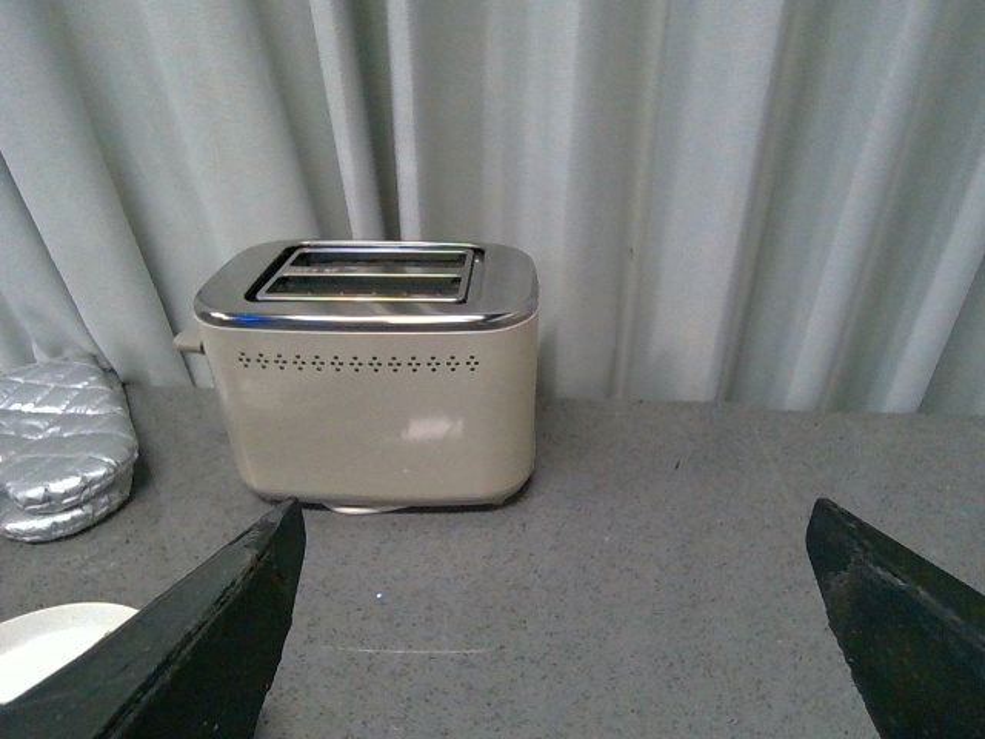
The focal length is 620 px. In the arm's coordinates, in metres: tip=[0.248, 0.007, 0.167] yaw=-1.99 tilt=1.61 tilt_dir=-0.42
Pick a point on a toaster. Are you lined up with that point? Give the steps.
Toaster: at (374, 362)
Where the gripper would land if it went straight down: below the picture
Error right in the picture ≈ -0.093 m
Error up in the picture ≈ 0.300 m
Picture right, in the arm's axes = (cos(yaw), sin(yaw)) = (cos(-1.99), sin(-1.99)) = (-0.407, -0.913)
Picture up, in the arm's axes = (-sin(yaw), cos(yaw)) = (0.913, -0.407)
Move = error right * picture right + error up * picture up = -0.093 * (-0.407, -0.913) + 0.300 * (0.913, -0.407) = (0.312, -0.037) m
Target = tip + move = (0.248, 0.007) + (0.312, -0.037) = (0.560, -0.030) m
Distance to move = sqrt(0.312^2 + (-0.037)^2) = 0.314 m
Lined up (within 0.02 m)? 0.314 >= 0.02, so no
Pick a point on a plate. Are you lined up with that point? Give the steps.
Plate: at (42, 639)
Where the gripper would land if it went straight down: below the picture
Error right in the picture ≈ -0.308 m
Error up in the picture ≈ 0.191 m
Picture right, in the arm's axes = (cos(yaw), sin(yaw)) = (cos(-1.99), sin(-1.99)) = (-0.407, -0.913)
Picture up, in the arm's axes = (-sin(yaw), cos(yaw)) = (0.913, -0.407)
Move = error right * picture right + error up * picture up = -0.308 * (-0.407, -0.913) + 0.191 * (0.913, -0.407) = (0.300, 0.203) m
Target = tip + move = (0.248, 0.007) + (0.300, 0.203) = (0.548, 0.210) m
Distance to move = sqrt(0.300^2 + 0.203^2) = 0.362 m
Lined up (within 0.02 m)? 0.362 >= 0.02, so no
